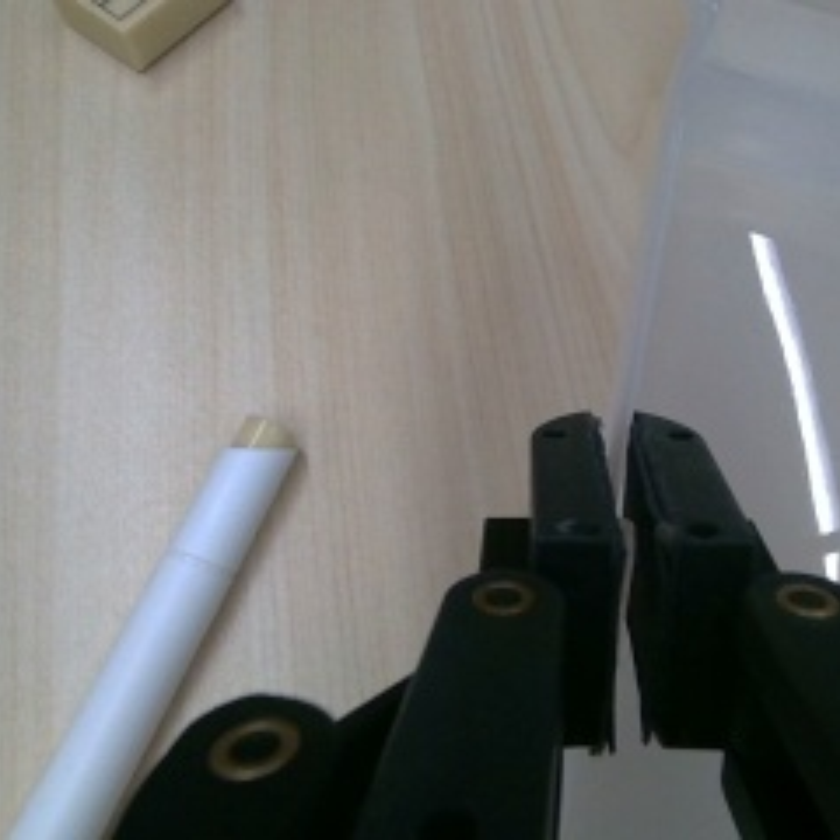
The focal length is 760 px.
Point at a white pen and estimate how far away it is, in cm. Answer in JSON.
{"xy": [169, 621], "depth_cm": 13.1}
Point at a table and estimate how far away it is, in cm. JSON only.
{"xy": [57, 316], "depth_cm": 15.3}
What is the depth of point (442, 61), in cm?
19.3
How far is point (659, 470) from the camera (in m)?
0.08
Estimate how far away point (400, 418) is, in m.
0.16
